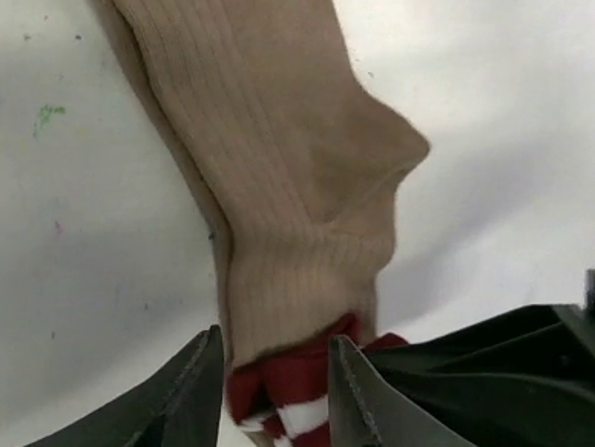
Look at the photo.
The horizontal offset in the image from the tool tip to the tan sock is 0.4 cm right.
Along where the gripper points, the separation between its tips and the tan sock is 8.1 cm.
